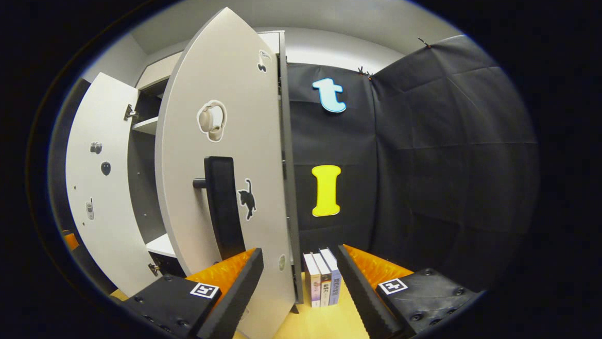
<question>From the camera, how far is the surface at 329,122, in mm?</question>
<answer>928</answer>
<question>Find which of the surface at 349,62 and the surface at 411,114 lies farther from the camera.</question>
<answer>surface at 349,62</answer>
<question>Measure how far the surface at 427,131 and the surface at 411,114 are from each other. Answer in mm.</question>
<answer>150</answer>
<question>1000 mm: is the surface at 427,131 farther than that from the camera?</question>
<answer>no</answer>
<question>Pick the farther one: the surface at 420,157 or the surface at 320,147.</question>
<answer>surface at 320,147</answer>
<question>What is the distance between the camera and the surface at 305,104, in mm?</question>
<answer>900</answer>
